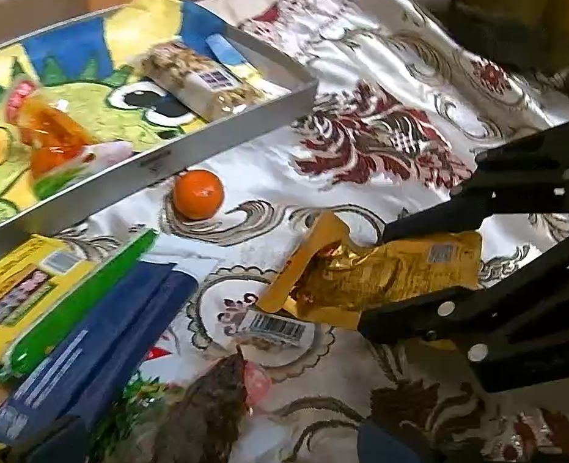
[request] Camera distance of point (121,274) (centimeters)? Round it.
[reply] 23 centimeters
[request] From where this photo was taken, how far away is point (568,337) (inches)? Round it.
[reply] 5 inches
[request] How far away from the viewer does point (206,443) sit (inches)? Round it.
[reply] 6 inches
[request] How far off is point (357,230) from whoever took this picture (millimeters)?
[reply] 256 millimeters
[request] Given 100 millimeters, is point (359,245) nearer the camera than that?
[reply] no
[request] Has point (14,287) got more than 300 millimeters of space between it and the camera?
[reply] no
